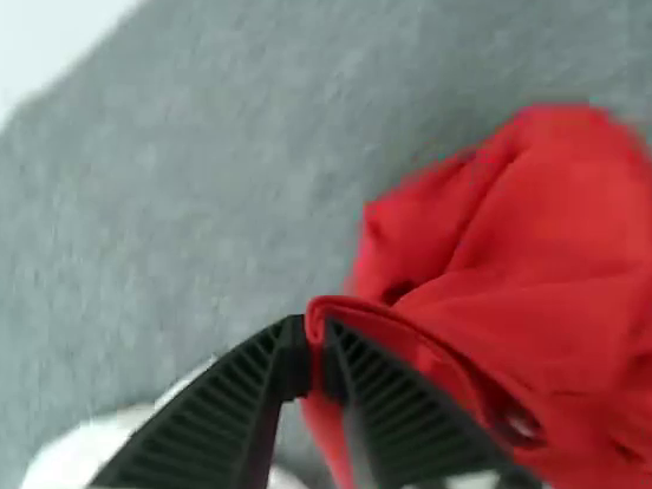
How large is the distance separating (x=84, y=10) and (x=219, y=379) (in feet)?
1.279

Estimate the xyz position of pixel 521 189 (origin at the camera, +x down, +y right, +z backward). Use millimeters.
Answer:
(-25, 88, -239)

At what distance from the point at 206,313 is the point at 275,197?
3.39 inches

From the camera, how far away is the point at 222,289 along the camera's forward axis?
34.2 cm

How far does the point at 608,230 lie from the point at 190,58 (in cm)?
29.9

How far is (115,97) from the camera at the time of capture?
0.400m

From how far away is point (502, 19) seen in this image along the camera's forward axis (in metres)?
0.318

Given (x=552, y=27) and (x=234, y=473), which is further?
(x=552, y=27)

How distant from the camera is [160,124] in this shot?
382 mm

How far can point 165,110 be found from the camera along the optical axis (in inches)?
15.07

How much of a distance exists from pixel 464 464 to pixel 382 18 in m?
0.318

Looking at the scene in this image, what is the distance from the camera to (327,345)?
12.0 centimetres

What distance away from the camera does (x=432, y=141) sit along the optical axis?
31.7 centimetres

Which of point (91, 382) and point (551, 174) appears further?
point (91, 382)

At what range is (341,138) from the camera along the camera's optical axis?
33.6cm

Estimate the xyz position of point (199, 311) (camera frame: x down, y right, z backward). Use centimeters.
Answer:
(4.3, -8.1, -34.4)

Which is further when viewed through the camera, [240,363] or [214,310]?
[214,310]

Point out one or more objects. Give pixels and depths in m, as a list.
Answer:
- red shirt [545, 274]: 0.230 m
